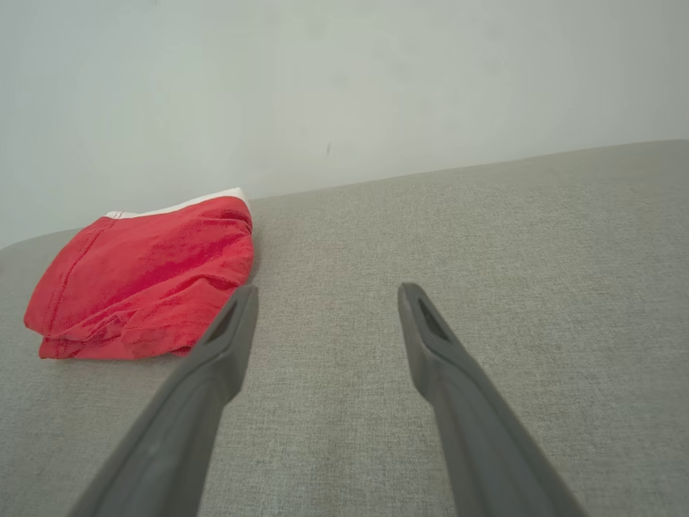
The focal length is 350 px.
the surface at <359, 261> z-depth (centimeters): 29
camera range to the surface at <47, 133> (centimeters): 62
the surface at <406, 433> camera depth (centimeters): 17
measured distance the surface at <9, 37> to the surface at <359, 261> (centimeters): 69
